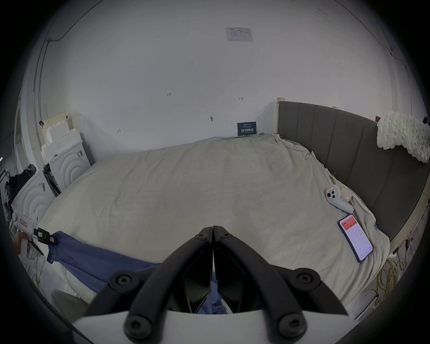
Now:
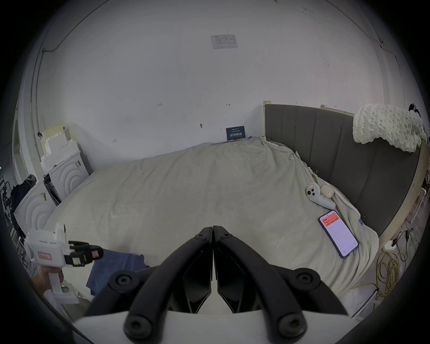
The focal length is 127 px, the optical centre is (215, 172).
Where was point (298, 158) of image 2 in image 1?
[314, 159]
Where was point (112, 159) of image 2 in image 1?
[115, 150]
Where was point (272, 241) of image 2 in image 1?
[296, 245]
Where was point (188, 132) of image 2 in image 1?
[197, 124]
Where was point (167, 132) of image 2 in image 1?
[175, 124]
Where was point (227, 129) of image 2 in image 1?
[238, 124]
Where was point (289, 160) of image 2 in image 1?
[306, 160]
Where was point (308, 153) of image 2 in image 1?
[326, 154]
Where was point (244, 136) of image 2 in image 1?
[255, 132]
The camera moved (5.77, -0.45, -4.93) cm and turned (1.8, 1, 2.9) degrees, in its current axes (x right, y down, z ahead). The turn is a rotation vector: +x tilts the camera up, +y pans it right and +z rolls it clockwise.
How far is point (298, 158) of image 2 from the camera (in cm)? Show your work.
Match in image 1: (314, 159)
Lens distortion: too large to triangulate
Depth: about 58.2 cm
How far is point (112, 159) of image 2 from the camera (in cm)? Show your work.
Match in image 1: (115, 150)
Lens distortion: too large to triangulate
Depth: about 120.0 cm
